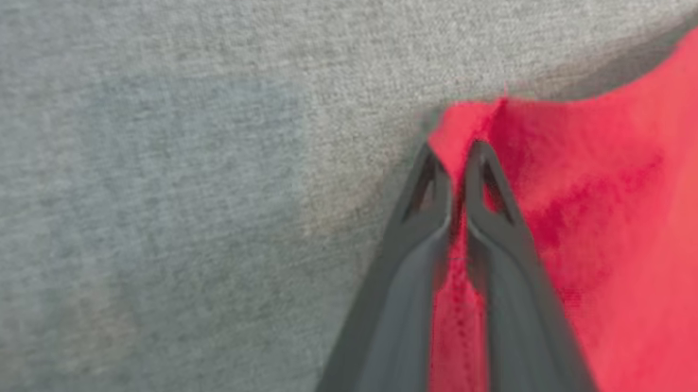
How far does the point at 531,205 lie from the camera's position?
10.5 cm

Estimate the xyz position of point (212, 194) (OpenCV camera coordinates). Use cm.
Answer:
(-2.6, -0.1, 9.9)

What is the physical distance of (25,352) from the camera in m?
0.100

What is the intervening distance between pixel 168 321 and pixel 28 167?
0.038m

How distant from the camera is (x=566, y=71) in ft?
0.344

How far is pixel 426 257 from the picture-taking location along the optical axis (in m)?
0.074

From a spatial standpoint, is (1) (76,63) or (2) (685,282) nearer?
(1) (76,63)

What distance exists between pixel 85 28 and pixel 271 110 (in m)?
0.036

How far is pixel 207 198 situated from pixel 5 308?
4.0 centimetres

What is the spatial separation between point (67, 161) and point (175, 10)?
0.034 m

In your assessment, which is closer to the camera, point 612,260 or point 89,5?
point 89,5

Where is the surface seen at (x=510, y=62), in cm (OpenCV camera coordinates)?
(3.8, -3.2, 10.3)

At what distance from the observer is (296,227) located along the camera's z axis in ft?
0.335

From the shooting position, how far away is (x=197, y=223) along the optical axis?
0.100 meters

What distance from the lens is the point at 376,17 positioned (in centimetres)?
9.7

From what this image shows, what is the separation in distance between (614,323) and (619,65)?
6.8cm

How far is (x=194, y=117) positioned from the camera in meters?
0.096

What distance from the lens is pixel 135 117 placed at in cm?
9.5

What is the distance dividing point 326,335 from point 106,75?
68 millimetres

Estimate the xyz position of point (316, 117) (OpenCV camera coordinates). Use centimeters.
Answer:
(-0.7, -1.7, 9.9)

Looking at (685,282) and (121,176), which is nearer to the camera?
(121,176)
